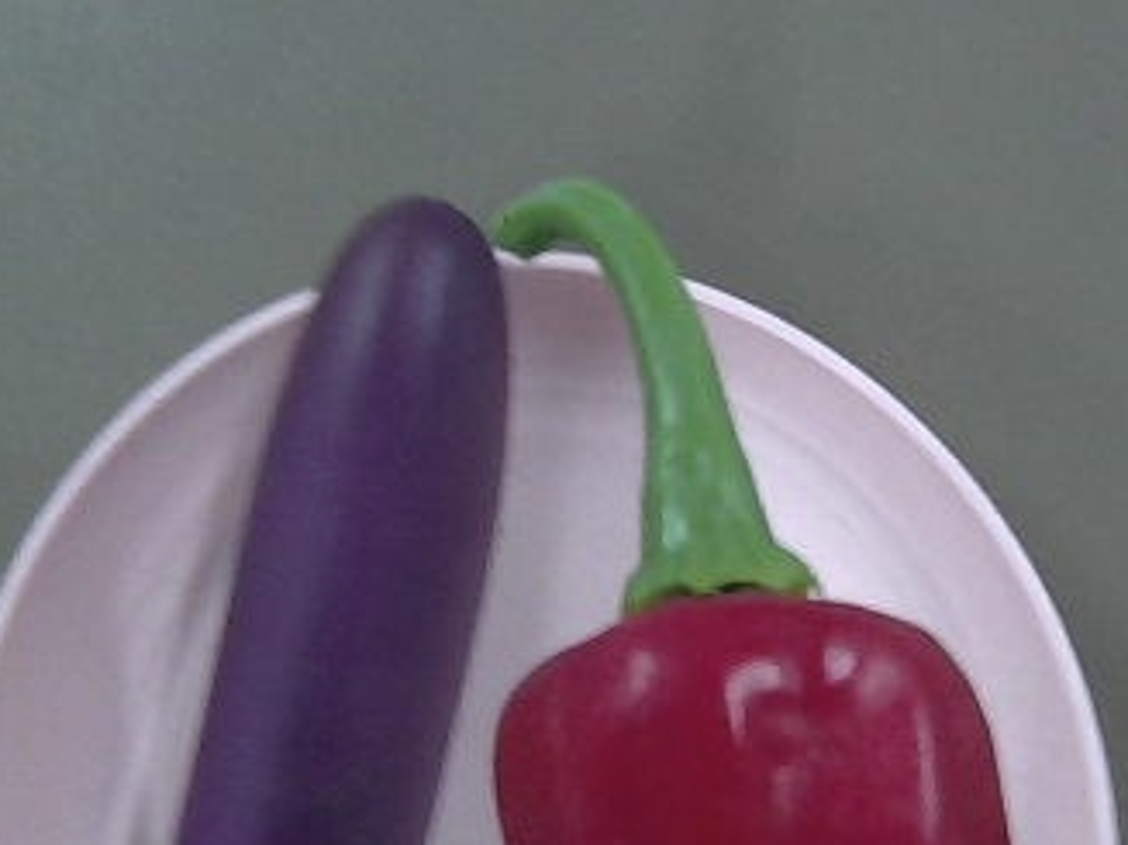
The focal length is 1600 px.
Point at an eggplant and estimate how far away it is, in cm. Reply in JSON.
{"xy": [363, 557], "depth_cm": 24.1}
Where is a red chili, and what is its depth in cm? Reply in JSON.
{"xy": [746, 784], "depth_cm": 12.0}
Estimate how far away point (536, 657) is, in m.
0.29
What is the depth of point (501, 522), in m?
0.29
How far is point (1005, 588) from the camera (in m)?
0.27
